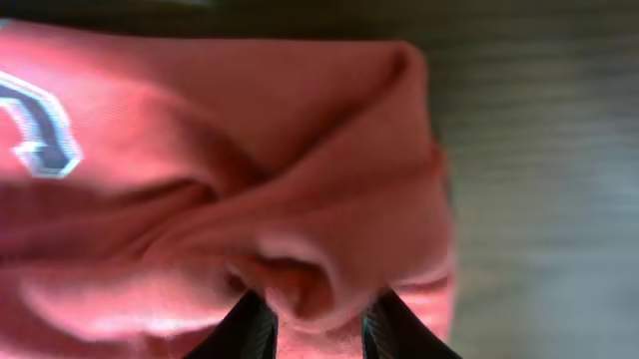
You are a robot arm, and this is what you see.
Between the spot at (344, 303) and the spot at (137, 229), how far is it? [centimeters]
approximately 6 cm
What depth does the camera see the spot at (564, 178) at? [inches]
approximately 4 in
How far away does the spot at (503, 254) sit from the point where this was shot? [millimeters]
approximately 120 mm
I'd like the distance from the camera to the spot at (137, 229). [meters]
approximately 0.09 m
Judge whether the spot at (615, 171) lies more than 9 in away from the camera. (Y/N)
N
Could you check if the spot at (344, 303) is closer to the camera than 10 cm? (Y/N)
Y
